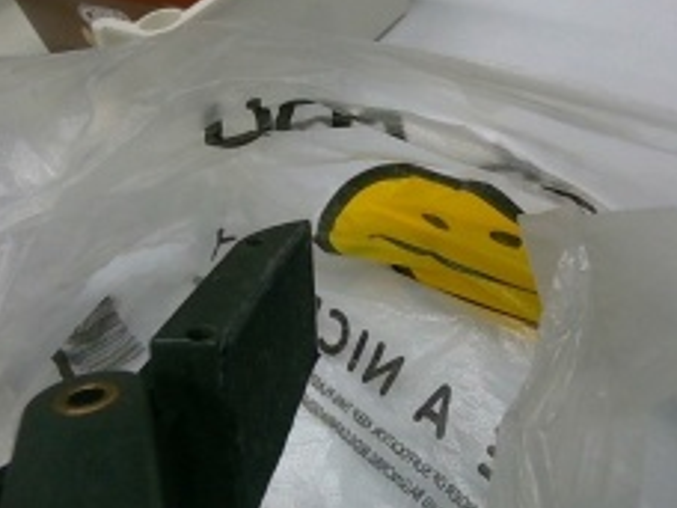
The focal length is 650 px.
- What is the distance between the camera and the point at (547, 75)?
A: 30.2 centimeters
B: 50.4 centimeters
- A
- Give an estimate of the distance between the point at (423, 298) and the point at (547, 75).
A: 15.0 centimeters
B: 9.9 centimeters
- A
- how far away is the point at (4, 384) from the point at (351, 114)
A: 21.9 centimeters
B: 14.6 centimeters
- B
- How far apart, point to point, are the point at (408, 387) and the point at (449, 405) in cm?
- 1.4 centimeters.
